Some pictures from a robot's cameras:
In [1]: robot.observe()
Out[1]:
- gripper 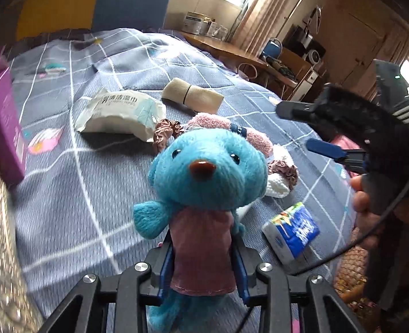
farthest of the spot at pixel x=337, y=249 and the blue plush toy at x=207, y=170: spot at pixel x=337, y=249
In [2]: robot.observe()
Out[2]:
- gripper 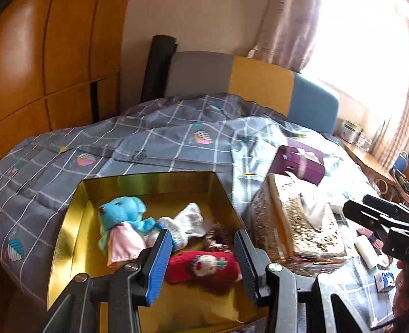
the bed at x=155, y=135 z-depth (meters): 0.52
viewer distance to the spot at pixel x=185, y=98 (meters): 0.96
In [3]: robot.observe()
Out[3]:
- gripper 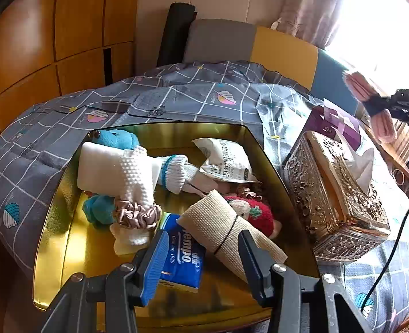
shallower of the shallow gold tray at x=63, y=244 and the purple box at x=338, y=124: shallow gold tray
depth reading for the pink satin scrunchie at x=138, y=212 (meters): 0.16
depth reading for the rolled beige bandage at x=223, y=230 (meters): 0.15
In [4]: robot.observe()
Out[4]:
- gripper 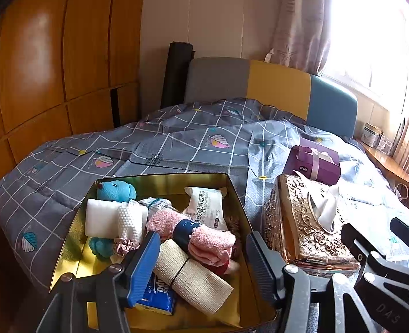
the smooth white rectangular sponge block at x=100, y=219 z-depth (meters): 0.21
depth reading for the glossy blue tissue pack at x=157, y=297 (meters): 0.16
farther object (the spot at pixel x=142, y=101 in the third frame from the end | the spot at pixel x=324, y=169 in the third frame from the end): spot at pixel x=142, y=101 in the third frame from the end
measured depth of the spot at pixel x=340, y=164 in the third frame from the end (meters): 0.60
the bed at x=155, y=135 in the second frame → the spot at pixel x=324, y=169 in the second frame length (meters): 0.47
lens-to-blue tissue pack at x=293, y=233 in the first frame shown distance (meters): 0.17
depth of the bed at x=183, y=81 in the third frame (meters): 0.58
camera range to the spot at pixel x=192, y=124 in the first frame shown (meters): 0.25
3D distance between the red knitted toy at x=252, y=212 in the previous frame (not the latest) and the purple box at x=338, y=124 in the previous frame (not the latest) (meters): 0.23
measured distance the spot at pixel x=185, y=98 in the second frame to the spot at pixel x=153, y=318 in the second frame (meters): 1.00
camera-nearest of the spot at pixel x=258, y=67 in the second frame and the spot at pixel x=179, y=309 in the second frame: spot at pixel x=179, y=309 in the second frame
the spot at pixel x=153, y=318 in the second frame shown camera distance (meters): 0.16
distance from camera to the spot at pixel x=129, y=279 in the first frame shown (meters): 0.06
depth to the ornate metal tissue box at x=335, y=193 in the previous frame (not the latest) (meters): 0.14
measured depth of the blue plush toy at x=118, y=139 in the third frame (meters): 0.23
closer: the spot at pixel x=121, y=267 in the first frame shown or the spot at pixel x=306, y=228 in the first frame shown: spot at pixel x=121, y=267 in the first frame shown
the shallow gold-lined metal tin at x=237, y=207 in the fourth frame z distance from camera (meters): 0.29
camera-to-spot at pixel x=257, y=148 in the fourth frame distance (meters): 0.59
